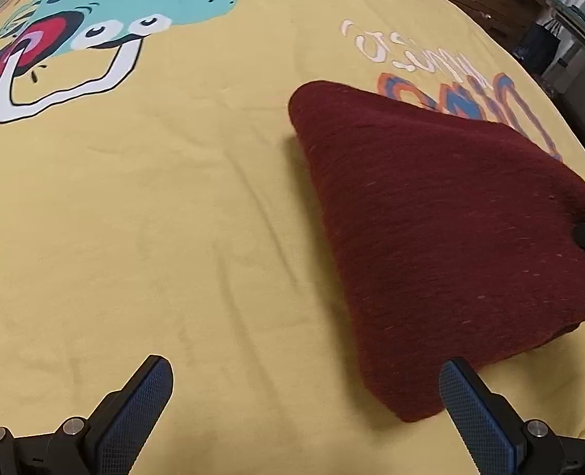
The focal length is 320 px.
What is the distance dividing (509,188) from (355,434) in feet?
0.66

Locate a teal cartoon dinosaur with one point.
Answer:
[136,6]

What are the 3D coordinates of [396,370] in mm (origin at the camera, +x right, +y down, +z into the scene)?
(57, 73, 158)

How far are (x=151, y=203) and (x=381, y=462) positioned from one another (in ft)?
0.85

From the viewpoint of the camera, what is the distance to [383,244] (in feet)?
0.58

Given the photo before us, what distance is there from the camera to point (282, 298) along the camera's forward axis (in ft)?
0.72

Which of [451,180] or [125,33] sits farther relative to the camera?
[125,33]

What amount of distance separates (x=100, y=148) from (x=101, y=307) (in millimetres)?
151

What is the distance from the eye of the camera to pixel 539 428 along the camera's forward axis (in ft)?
0.18

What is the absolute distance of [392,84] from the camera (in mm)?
349

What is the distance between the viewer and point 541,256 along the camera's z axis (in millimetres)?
168

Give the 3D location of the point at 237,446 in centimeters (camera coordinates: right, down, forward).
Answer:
(-3.7, 13.1, 16.9)

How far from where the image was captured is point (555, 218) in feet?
0.58

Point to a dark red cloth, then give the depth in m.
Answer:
(446, 238), 0.172 m

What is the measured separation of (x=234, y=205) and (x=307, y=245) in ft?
0.21

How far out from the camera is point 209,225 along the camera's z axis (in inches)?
9.27

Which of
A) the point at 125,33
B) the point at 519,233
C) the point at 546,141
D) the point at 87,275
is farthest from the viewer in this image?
the point at 546,141

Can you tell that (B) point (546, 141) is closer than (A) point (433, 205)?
No

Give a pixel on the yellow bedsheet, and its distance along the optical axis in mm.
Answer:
(147,238), 224 mm

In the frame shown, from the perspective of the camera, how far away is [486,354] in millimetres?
154
